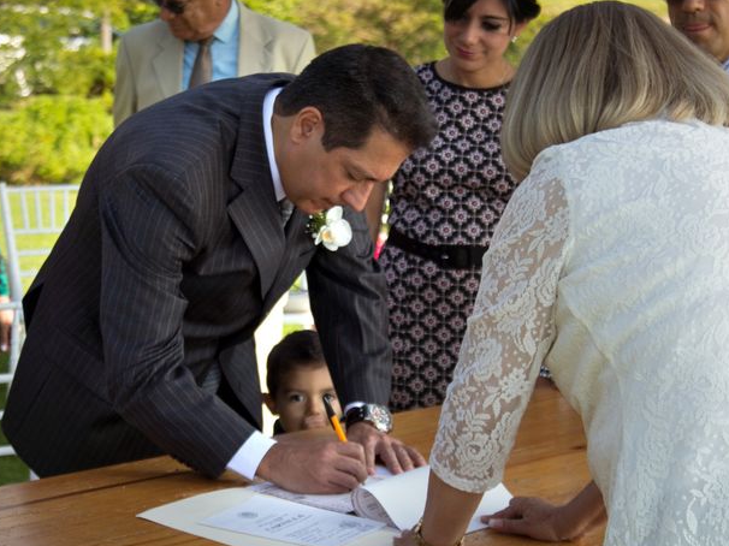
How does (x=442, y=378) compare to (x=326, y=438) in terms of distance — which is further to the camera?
(x=442, y=378)

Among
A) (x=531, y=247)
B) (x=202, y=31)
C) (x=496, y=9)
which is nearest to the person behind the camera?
(x=531, y=247)

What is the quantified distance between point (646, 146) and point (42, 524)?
1305 millimetres

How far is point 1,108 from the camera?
50.9 ft

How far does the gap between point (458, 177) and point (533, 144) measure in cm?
213

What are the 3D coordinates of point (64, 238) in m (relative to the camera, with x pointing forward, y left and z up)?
(2.73, 0.67, 0.08)

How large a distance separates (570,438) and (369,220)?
1468mm

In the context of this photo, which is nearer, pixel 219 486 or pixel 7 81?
pixel 219 486

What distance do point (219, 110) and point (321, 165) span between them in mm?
265

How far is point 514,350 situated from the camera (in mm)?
1779

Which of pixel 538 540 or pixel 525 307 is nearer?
pixel 525 307

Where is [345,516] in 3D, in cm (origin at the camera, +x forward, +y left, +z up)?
(238, 4, -47)

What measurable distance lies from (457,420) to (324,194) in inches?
35.9

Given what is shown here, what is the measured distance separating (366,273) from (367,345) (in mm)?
186

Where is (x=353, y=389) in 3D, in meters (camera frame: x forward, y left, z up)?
(3.05, 0.03, -0.29)

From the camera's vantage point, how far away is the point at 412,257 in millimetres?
4039

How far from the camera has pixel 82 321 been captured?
2650 millimetres

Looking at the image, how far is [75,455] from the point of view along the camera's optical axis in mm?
2769

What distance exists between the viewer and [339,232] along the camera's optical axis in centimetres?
294

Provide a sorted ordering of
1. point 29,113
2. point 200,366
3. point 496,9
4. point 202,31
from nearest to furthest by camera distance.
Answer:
1. point 200,366
2. point 496,9
3. point 202,31
4. point 29,113

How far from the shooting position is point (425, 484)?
2467mm

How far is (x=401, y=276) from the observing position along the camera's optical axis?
13.3 feet

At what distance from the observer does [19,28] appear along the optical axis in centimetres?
1439
